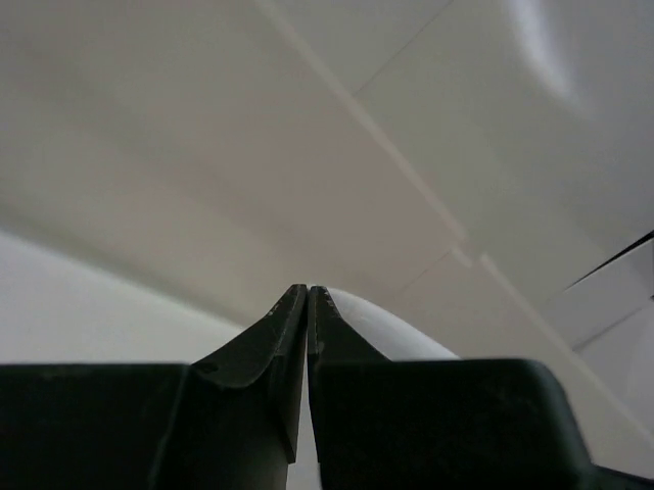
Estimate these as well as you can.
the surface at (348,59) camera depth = 666 millimetres
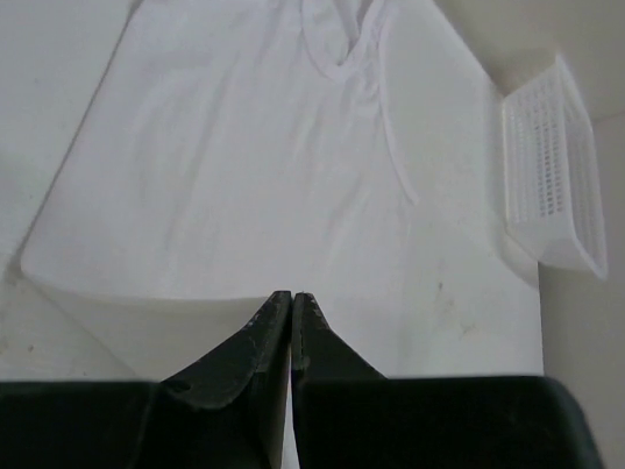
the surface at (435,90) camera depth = 630 millimetres
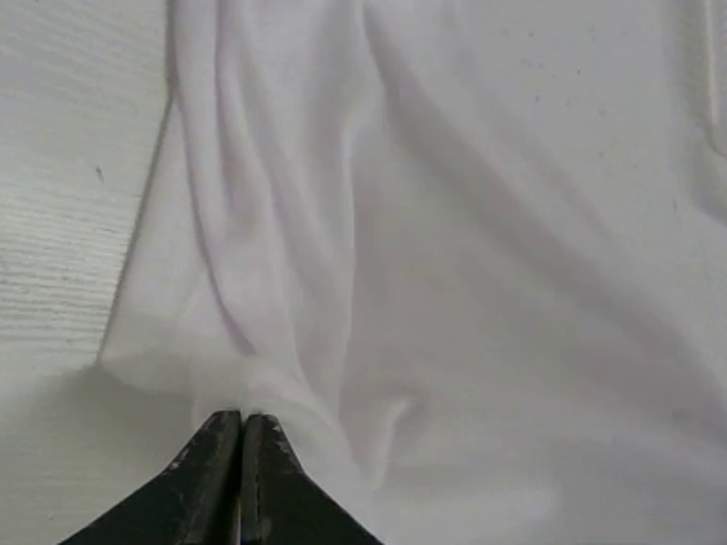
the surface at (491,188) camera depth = 412 millimetres
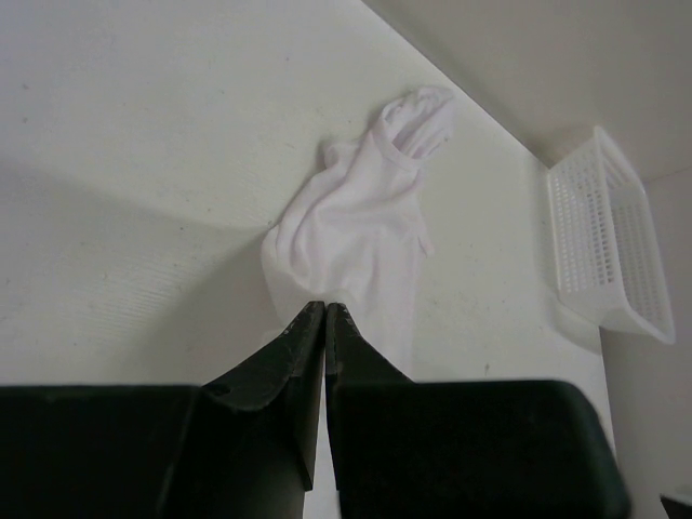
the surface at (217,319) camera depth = 319 millimetres
